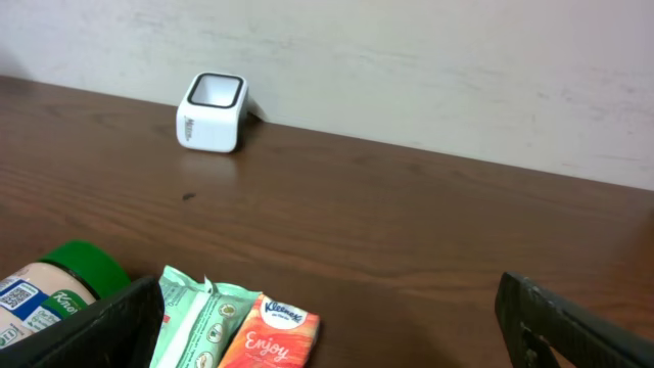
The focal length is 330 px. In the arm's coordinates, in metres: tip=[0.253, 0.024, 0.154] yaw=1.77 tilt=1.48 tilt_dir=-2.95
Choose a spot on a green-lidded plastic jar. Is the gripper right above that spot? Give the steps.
Green-lidded plastic jar: pixel (76, 276)
Going straight down, the gripper lands: below the image
Gap right in the image: about -0.151 m
Gap up in the image: about 0.089 m
Image right, in the arm's axes = (cos(yaw), sin(yaw)) = (cos(1.77), sin(1.77)) = (-0.198, 0.980)
Image up, in the arm's axes = (-sin(yaw), cos(yaw)) = (-0.980, -0.198)
Move = gap right * image right + gap up * image up = -0.151 * (-0.198, 0.980) + 0.089 * (-0.980, -0.198) = (-0.057, -0.166) m
Goal = tip + move = (0.253, 0.024) + (-0.057, -0.166) = (0.196, -0.142) m
Distance to move = sqrt((-0.057)^2 + (-0.166)^2) = 0.176 m
Lined up (within 0.02 m)? 0.176 >= 0.02, so no
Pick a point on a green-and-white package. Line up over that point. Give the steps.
Green-and-white package: pixel (207, 307)
Going straight down, the gripper lands: below the image
Gap right in the image: about -0.071 m
Gap up in the image: about 0.095 m
Image right, in the arm's axes = (cos(yaw), sin(yaw)) = (cos(1.77), sin(1.77)) = (-0.198, 0.980)
Image up, in the arm's axes = (-sin(yaw), cos(yaw)) = (-0.980, -0.198)
Move = gap right * image right + gap up * image up = -0.071 * (-0.198, 0.980) + 0.095 * (-0.980, -0.198) = (-0.079, -0.088) m
Goal = tip + move = (0.253, 0.024) + (-0.079, -0.088) = (0.174, -0.064) m
Distance to move = sqrt((-0.079)^2 + (-0.088)^2) = 0.118 m
Already lined up (within 0.02 m)? 0.118 >= 0.02, so no
